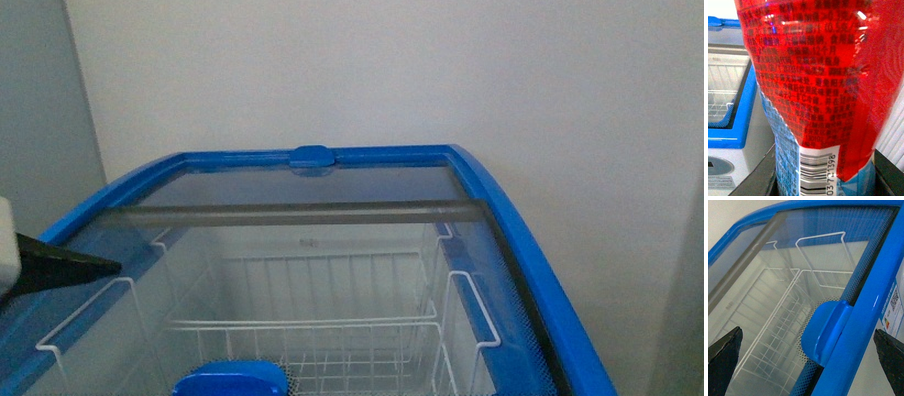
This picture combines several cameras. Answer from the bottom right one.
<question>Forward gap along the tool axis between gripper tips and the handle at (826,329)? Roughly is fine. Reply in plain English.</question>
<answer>Depth-wise, along the approach, the handle at (826,329) lies in front of the fingers by 2 in.</answer>
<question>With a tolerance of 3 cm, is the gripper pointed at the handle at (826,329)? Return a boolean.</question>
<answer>false</answer>
